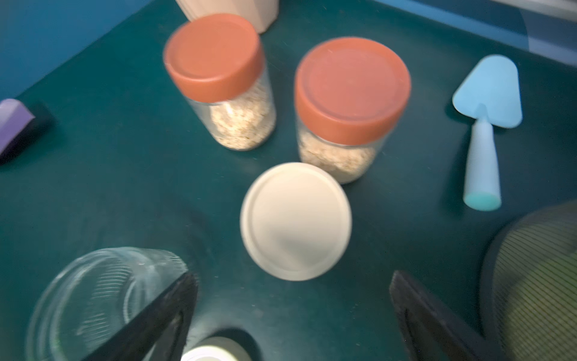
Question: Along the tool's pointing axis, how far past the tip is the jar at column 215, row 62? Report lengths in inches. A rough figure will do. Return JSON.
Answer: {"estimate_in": 5}

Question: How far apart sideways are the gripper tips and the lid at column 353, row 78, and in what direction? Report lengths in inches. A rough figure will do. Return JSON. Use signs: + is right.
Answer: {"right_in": 2}

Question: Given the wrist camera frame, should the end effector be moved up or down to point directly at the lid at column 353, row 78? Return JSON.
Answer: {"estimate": "up"}

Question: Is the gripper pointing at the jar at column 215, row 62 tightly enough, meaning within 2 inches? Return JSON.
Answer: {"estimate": false}

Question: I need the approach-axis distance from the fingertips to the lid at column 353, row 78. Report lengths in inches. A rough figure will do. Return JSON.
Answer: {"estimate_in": 4}

